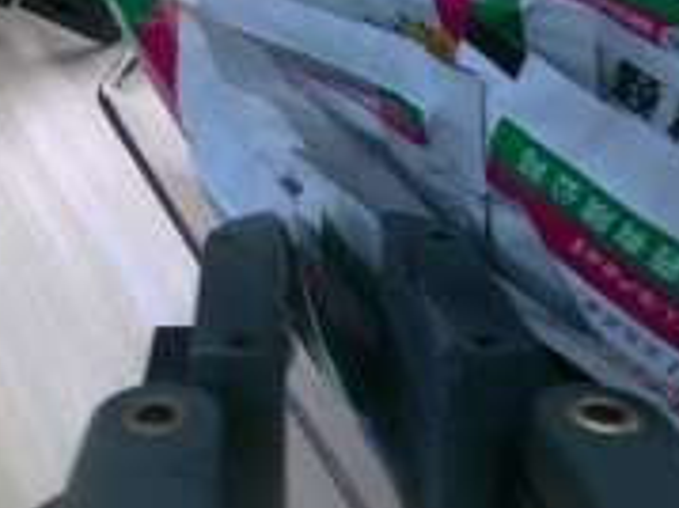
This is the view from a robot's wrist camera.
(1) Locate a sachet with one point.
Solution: column 673, row 252
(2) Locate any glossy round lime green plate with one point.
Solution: not in frame
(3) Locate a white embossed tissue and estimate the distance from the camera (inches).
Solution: not in frame
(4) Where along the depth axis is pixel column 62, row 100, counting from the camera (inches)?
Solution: 11.2
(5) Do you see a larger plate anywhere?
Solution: no
